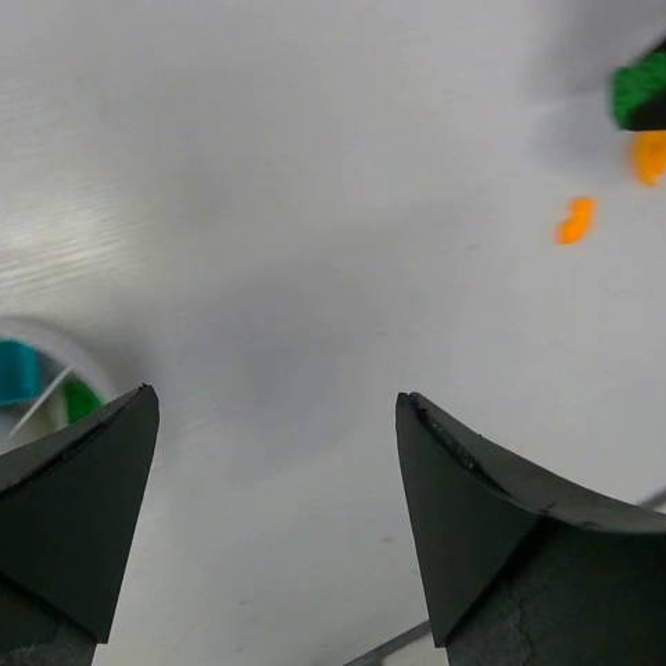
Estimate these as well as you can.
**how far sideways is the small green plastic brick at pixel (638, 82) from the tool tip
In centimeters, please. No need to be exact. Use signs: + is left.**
-20

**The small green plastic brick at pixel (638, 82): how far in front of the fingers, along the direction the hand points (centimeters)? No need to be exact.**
23

